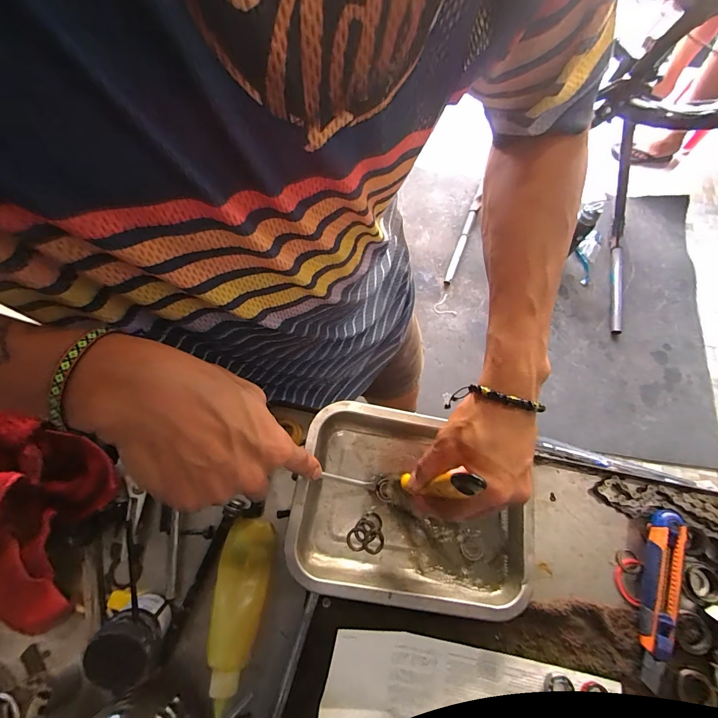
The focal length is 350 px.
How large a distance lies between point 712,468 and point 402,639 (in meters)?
1.635

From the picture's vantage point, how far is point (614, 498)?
1.390 ft

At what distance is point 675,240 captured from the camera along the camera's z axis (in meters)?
1.684

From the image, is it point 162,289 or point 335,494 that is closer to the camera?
point 162,289

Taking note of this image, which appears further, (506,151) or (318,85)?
(506,151)

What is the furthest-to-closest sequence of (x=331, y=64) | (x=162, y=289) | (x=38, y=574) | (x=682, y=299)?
(x=682, y=299) > (x=38, y=574) > (x=162, y=289) > (x=331, y=64)

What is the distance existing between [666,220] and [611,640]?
2084mm

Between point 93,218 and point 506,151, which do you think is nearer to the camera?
point 93,218

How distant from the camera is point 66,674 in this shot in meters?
0.359

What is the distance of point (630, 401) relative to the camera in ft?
4.722

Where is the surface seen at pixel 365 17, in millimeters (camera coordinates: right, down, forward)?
(3, -147, 151)

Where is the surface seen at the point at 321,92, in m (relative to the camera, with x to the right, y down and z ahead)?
(-0.018, -0.126, 0.166)

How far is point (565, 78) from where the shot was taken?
237mm

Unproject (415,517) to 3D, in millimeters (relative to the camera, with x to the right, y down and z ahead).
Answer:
(65, 183, 404)

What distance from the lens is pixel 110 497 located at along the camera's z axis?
39.1cm

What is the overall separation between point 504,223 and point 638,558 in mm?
413

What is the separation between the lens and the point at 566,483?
0.434 metres

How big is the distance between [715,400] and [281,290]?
6.431 ft

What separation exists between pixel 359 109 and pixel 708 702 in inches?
24.24

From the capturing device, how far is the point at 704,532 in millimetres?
413

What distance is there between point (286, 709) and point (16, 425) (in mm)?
391

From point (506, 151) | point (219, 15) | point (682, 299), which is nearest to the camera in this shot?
point (219, 15)

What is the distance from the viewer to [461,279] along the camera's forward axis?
160.6cm
